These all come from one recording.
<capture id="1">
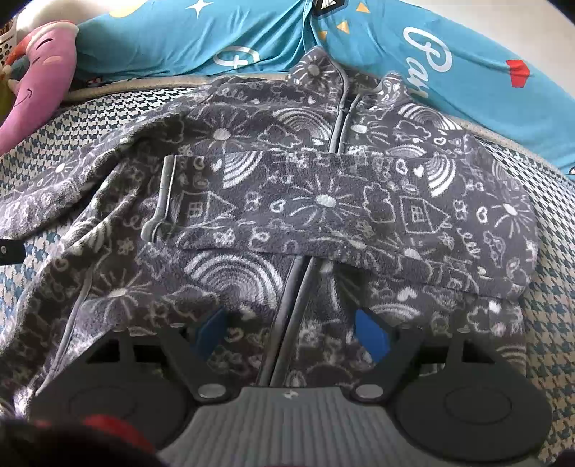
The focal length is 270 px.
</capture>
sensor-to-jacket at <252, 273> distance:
6.7 in.
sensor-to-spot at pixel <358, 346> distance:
5.6 in.
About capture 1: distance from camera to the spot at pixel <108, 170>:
7.8 in.
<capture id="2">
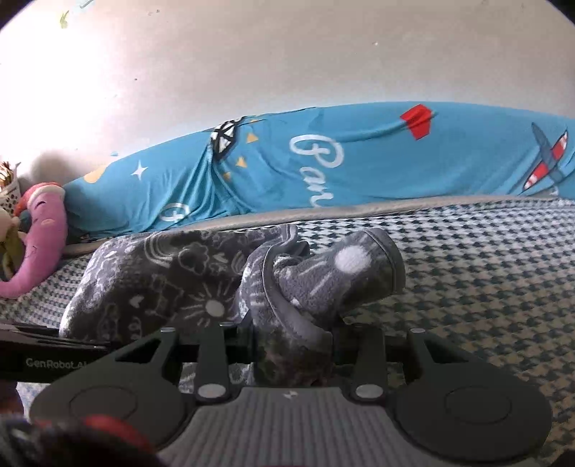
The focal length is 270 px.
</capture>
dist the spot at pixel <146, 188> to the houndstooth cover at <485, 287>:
23.2 in.
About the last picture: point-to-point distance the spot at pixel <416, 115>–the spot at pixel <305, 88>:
8.3 in.
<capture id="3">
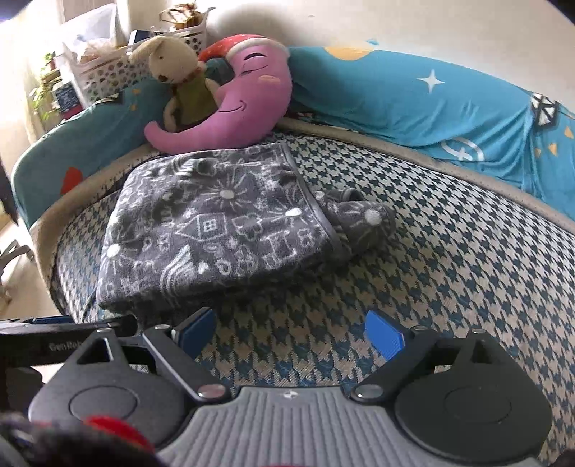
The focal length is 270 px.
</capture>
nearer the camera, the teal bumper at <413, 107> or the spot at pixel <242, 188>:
The spot at pixel <242, 188>.
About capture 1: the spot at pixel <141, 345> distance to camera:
2.9 in.
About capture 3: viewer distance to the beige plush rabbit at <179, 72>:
16.6 in.
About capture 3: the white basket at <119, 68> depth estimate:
16.5 in.
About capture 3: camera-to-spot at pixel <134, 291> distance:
7.9 in.
